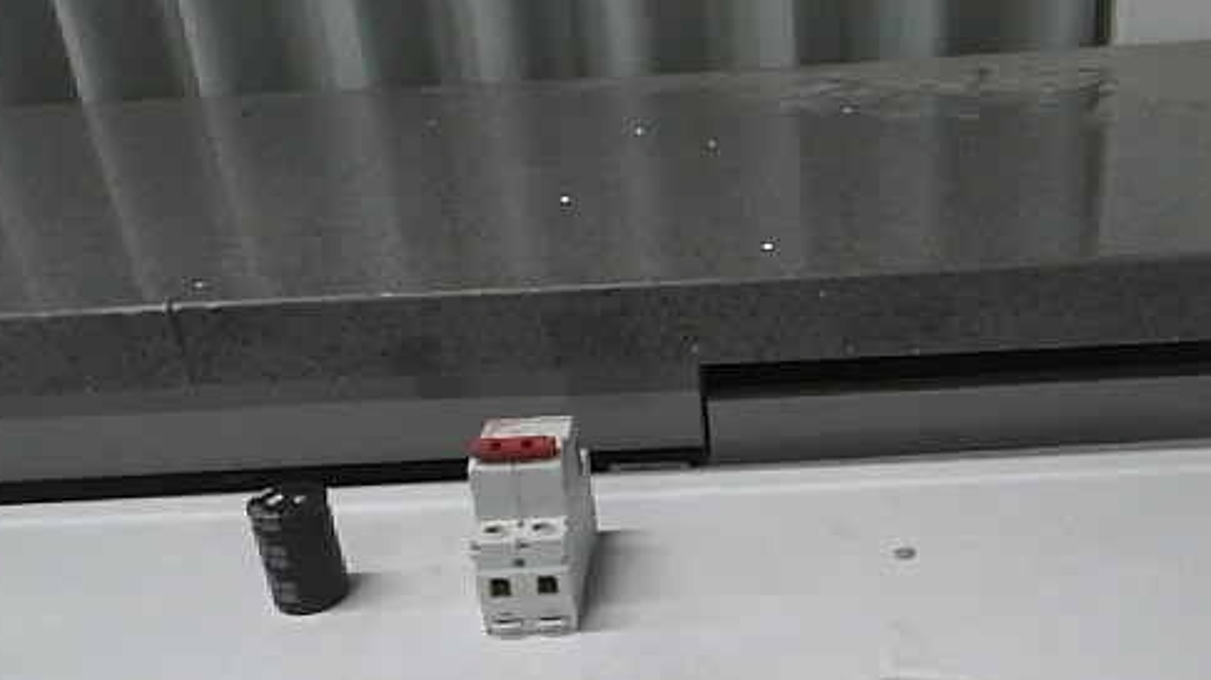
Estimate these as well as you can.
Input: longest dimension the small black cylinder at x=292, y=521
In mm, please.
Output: 53 mm
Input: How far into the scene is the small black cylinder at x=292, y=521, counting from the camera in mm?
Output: 475 mm
